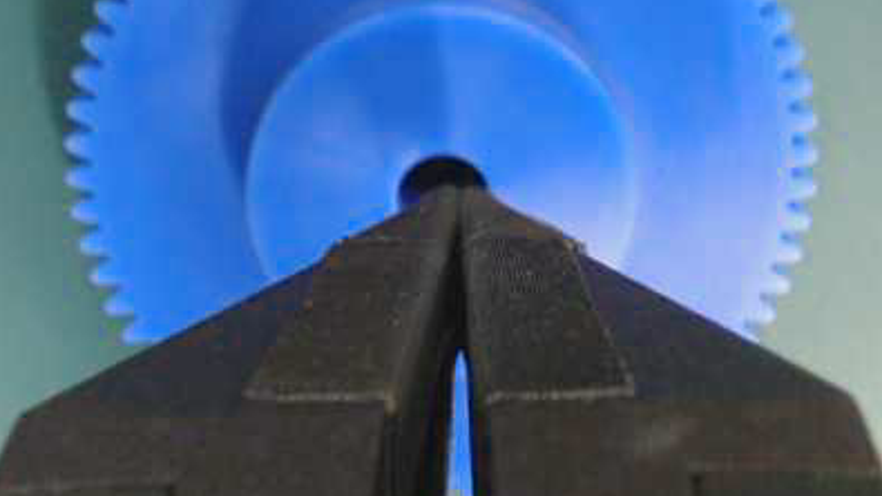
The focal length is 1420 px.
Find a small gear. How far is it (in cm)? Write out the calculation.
Location: (441, 79)
Endpoints: (76, 67), (797, 62)
Apparent size = sqrt((797 - 76)^2 + (67 - 62)^2) = 721 px
True size ≈ 9.8 cm
Depth = focal length * true size / apparent size = 1420 * 9.8 / 721 = 19.3 cm
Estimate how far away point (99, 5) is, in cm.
19.0
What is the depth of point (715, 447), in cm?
9.1
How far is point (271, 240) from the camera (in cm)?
18.9
